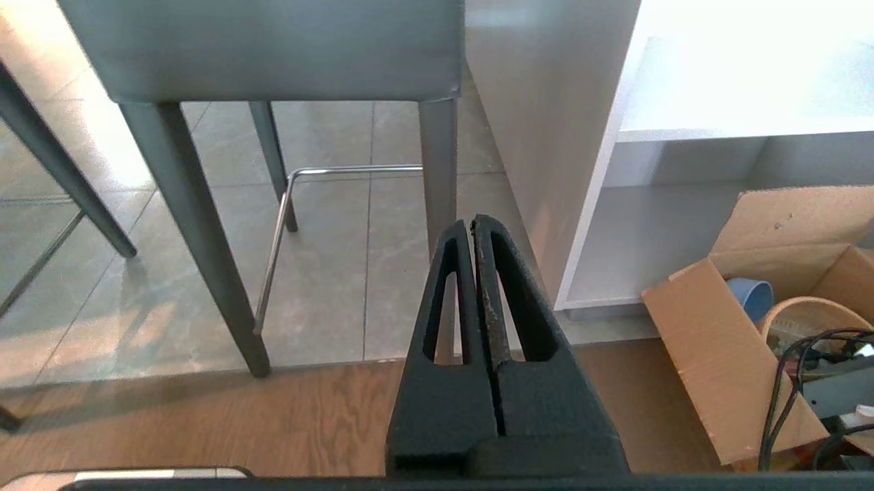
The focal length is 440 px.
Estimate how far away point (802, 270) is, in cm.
74.9
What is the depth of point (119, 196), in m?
1.186
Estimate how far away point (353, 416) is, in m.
0.746
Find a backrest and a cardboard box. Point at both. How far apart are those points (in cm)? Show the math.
Backrest: pixel (174, 50), depth: about 41.8 cm
Cardboard box: pixel (793, 229), depth: about 68.2 cm
Difference in the image plane: about 83.1 cm
Depth difference = 68.2 - 41.8 = 26.4 cm
Distance = sqrt(difference in the image plane^2 + depth difference^2) = sqrt(83.1^2 + 26.4^2) = 87.2 cm
